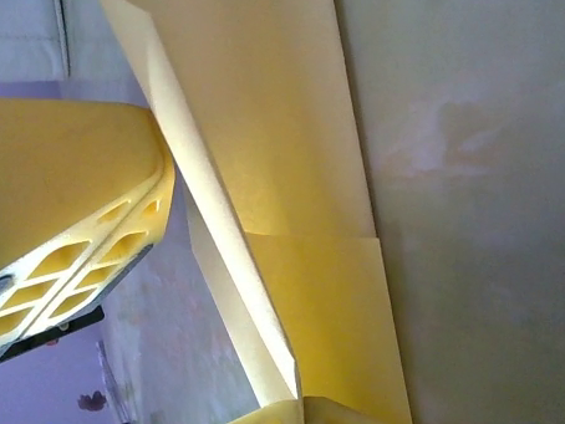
How much farther from the camera is point [64, 316] than point [71, 182] (cm)?
3.5
If I'm looking through this camera, how far away is point [143, 234] (cm)?
11.5
distance from point [407, 376] to point [41, 44] (cm)?
44.5
In terms of distance from the camera, does point [407, 376] exceed point [19, 413]? (yes/no)
no
What's the spatial distance between point [436, 163] and point [19, 413] (cm)?
76.4
